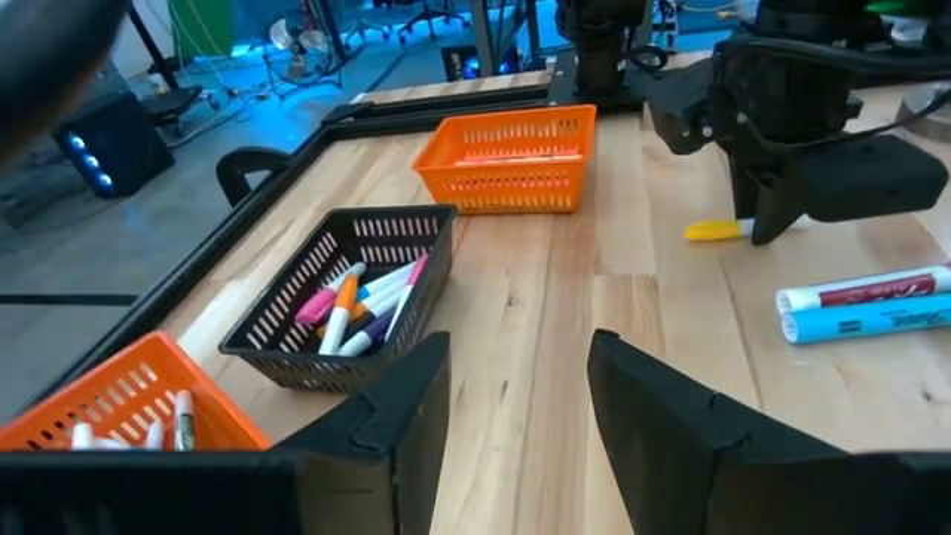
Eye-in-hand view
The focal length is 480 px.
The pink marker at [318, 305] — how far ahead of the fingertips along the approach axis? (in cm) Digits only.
21.8
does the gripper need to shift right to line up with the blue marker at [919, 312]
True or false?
true
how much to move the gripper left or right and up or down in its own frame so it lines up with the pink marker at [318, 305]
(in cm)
left by 12.5, then down by 8.4
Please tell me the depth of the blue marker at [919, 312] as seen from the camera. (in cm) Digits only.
25.9
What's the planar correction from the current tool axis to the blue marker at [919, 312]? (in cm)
right by 22.9, then down by 5.4
